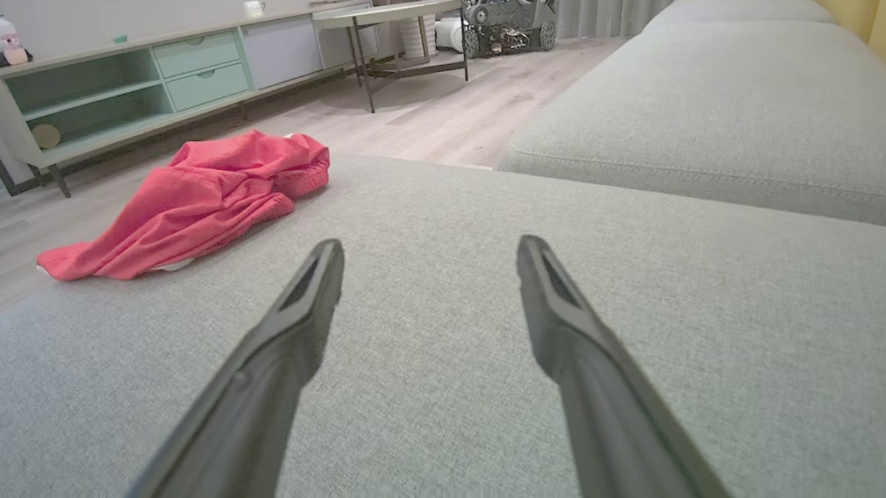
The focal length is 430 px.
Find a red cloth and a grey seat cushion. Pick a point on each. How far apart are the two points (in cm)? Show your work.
Red cloth: pixel (231, 183), depth ≈ 39.5 cm
Grey seat cushion: pixel (749, 113), depth ≈ 54.4 cm
Offset across the image ≈ 60.1 cm
Depth offset = 54.4 − 39.5 = 14.9 cm
Distance = √(offset across the image² + depth offset²) = √(60.1² + 14.9²) = 61.9 cm
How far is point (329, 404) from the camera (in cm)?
22.4
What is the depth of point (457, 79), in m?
2.676
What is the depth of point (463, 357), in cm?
23.5
